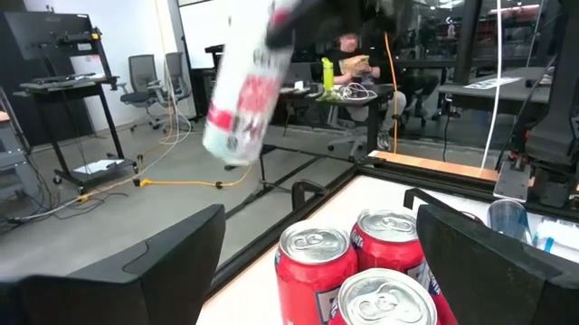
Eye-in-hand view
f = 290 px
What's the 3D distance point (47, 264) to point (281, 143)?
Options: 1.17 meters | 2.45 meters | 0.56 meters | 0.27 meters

2.45 meters

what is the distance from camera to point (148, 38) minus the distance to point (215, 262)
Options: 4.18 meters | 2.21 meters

4.18 meters

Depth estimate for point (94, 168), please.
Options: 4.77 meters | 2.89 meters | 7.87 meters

2.89 meters

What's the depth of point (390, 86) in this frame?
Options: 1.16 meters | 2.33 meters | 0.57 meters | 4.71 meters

2.33 meters

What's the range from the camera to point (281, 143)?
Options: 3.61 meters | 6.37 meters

3.61 meters

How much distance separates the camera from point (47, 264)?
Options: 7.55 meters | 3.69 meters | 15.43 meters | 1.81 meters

1.81 meters

